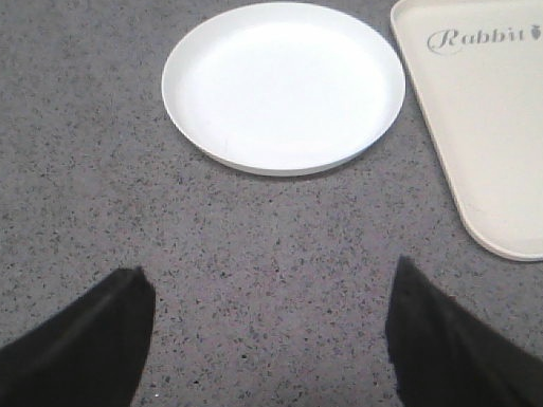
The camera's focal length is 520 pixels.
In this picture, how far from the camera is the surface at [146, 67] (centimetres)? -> The depth is 43.3 cm.
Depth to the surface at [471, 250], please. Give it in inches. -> About 12.9 in.
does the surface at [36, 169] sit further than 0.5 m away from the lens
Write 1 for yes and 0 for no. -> 0
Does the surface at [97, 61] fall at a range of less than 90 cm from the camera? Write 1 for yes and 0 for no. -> 1
